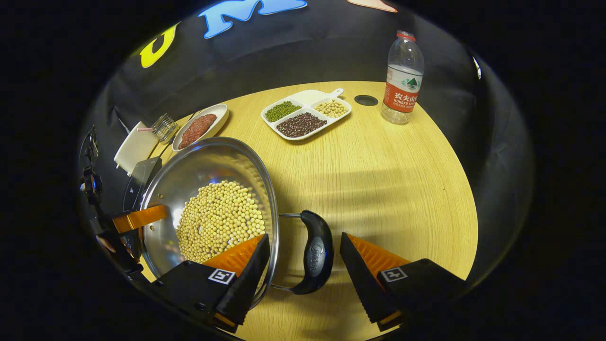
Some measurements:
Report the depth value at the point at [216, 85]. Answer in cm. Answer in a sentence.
I'd estimate 41.8 centimetres.

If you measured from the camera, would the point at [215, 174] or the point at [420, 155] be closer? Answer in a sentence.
The point at [420, 155] is closest.

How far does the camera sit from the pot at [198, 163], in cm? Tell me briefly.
Looks like 20.9 centimetres.

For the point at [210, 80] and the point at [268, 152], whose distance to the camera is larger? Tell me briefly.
the point at [210, 80]

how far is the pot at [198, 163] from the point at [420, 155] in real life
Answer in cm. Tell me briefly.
Just about 35.9 centimetres.

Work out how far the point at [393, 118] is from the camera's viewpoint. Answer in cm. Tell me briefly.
Close to 22.6 centimetres.

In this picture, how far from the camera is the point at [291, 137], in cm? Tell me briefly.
Estimated at 24.0 centimetres.

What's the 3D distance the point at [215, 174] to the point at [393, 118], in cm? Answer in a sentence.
I get 33.0 centimetres.

